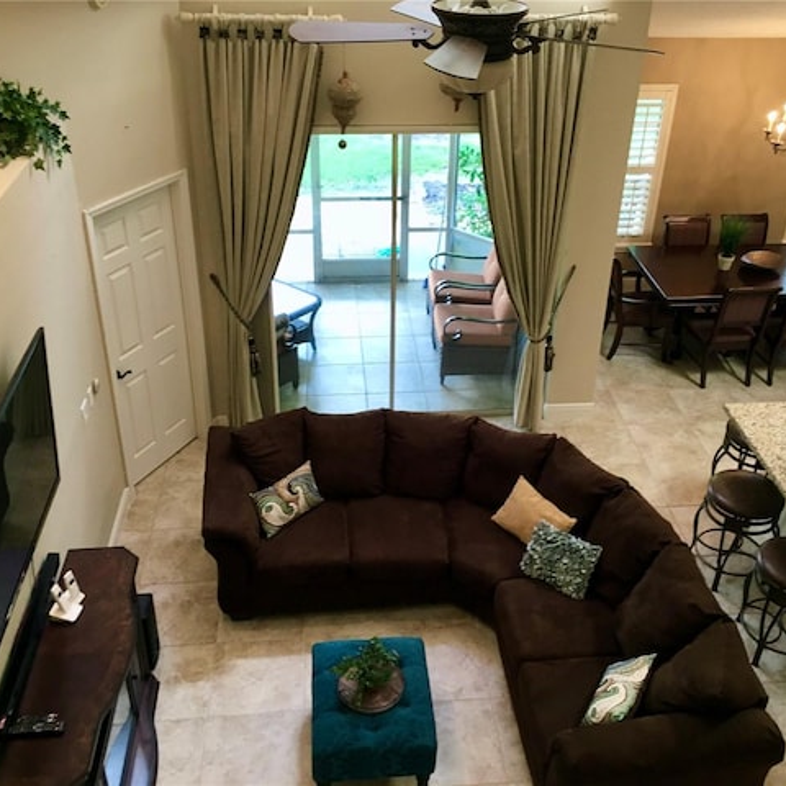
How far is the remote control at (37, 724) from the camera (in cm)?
359.8
